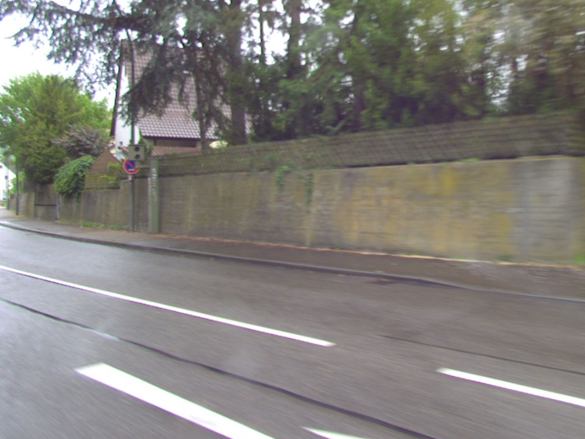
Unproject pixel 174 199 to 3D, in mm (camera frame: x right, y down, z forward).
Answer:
(-3982, -690, 19538)

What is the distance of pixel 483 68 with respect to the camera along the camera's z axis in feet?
34.8

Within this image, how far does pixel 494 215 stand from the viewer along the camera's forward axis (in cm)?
1028

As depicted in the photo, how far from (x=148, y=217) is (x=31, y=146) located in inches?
658

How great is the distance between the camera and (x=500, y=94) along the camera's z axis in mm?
10520

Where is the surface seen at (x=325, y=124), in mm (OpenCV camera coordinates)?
(953, -2568, 15014)

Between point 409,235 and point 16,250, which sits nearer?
point 409,235

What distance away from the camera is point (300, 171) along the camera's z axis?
1442 cm

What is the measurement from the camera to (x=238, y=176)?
652 inches

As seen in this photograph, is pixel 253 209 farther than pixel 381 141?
Yes

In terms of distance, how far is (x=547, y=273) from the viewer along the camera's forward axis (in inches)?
359

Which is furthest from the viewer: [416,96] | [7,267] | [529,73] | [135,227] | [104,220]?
[104,220]

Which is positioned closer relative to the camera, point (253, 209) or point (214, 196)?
point (253, 209)

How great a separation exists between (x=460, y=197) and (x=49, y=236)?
17722 millimetres

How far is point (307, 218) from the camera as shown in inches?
560

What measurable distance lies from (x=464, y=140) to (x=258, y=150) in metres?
6.78

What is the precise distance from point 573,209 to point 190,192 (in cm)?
1270

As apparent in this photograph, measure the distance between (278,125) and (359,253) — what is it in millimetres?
7252

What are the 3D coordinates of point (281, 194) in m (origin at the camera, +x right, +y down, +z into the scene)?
(-0.26, -0.68, 15.03)

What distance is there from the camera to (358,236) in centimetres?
1291

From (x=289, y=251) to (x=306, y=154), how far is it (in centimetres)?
252

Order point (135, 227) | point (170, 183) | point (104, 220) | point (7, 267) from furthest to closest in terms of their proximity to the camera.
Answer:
point (104, 220), point (135, 227), point (170, 183), point (7, 267)

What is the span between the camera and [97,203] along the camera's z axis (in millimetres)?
25139
